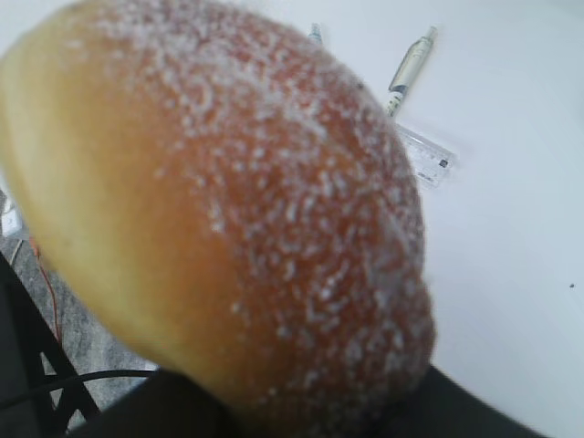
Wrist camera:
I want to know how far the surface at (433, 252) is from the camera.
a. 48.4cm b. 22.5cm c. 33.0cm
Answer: c. 33.0cm
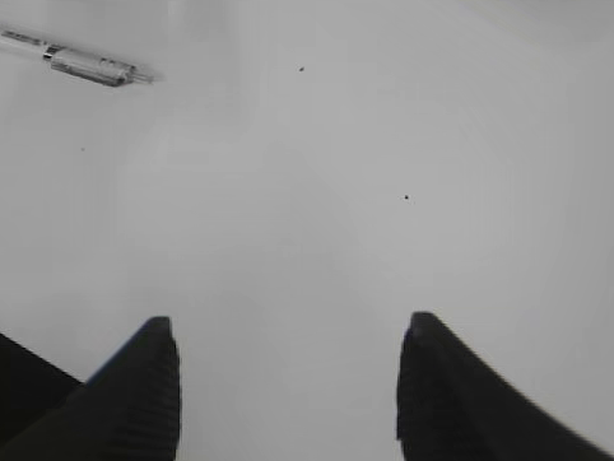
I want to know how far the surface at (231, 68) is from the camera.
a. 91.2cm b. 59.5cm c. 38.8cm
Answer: c. 38.8cm
